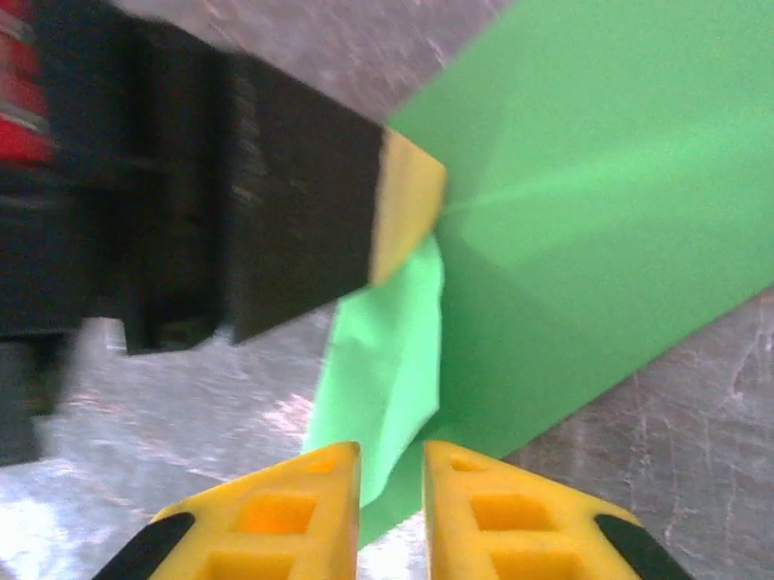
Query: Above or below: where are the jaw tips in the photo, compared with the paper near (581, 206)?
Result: below
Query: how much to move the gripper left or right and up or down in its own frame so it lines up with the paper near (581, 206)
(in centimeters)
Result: 5.0 cm right; 3.7 cm up
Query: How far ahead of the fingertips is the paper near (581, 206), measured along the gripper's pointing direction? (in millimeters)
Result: 54 mm
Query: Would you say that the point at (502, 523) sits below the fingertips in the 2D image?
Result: yes
